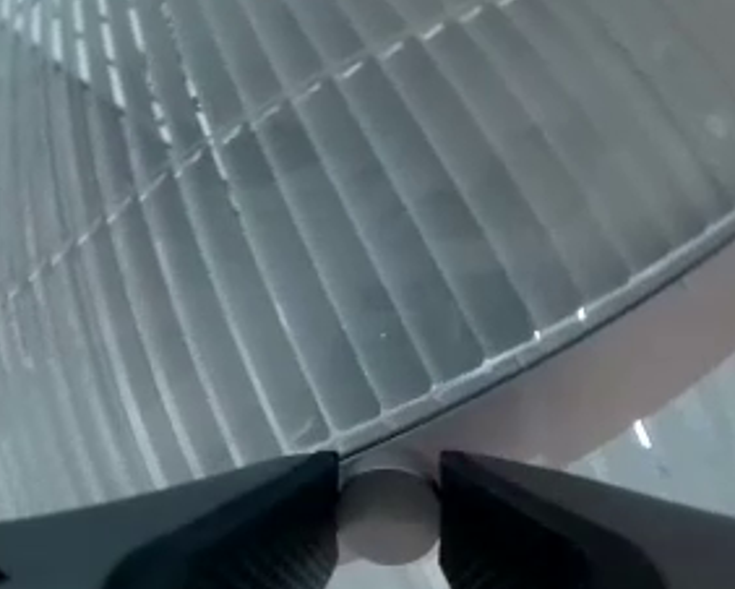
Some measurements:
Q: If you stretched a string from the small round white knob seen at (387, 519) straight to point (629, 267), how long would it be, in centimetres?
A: About 12.7 cm
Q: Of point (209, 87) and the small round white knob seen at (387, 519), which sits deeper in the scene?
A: Point (209, 87)
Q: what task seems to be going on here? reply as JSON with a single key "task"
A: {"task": "grasping a small round pale knob next to a ribbed, curved-edge surface"}
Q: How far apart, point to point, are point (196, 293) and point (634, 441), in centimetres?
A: About 19.5 cm
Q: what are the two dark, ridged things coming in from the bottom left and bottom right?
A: gripper fingers
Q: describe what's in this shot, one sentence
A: Close-up of a grey, shiny ribbed surface with a curved rim, with two dark gripper fingers at the bottom on either side of a small pale round knob and a pinkish area below the rim.
